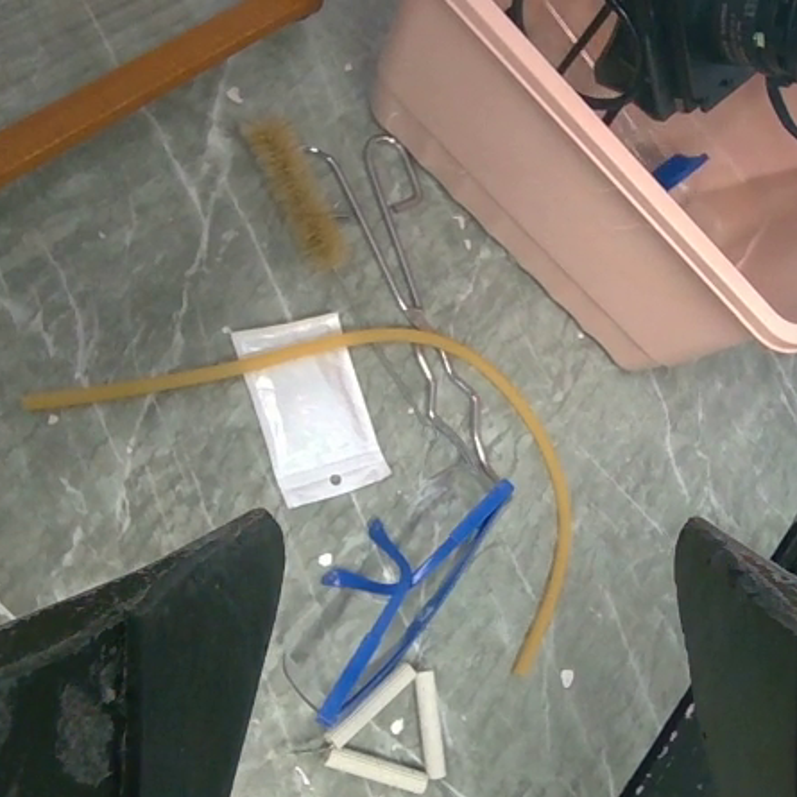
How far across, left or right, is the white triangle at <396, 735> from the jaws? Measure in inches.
2.1 left
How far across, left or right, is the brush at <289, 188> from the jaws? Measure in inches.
4.6 left
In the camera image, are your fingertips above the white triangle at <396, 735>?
yes
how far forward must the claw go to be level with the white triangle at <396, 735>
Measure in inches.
2.0
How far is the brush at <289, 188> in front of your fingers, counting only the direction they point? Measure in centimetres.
28.6
